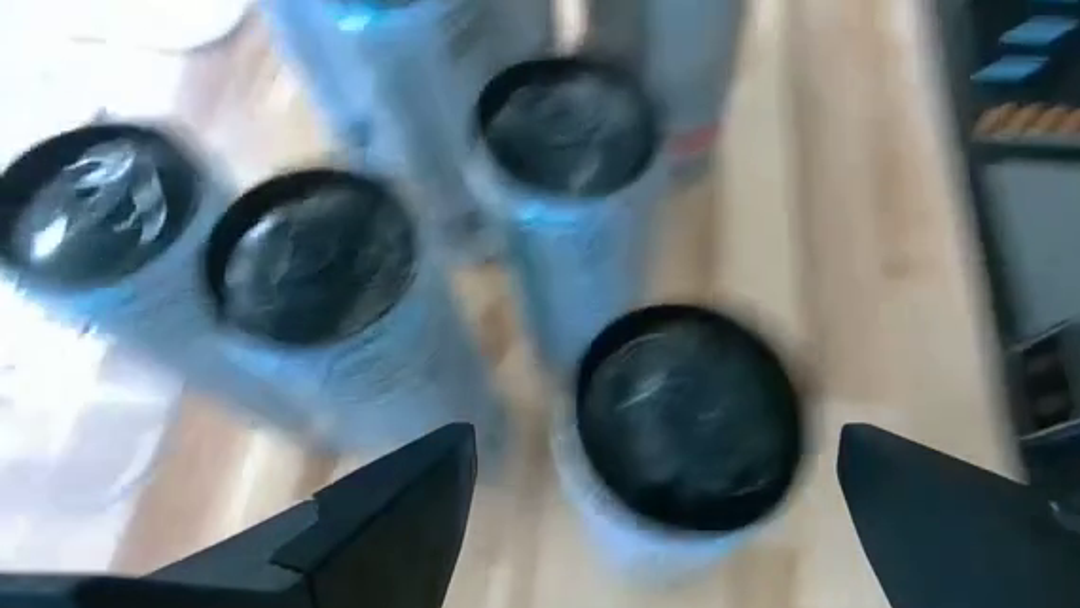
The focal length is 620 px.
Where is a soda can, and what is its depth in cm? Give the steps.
Location: (116, 199)
Endpoints: (128, 345), (215, 177)
Apparent span = √((215 − 128)² + (345 − 177)²) = 189 px
Real span ≈ 5.2 cm
Depth = focal length × real span / apparent span = 620 × 5.2 / 189 = 17.1 cm
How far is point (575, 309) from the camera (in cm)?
20.1
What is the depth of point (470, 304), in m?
0.319
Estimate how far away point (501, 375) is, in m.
0.302
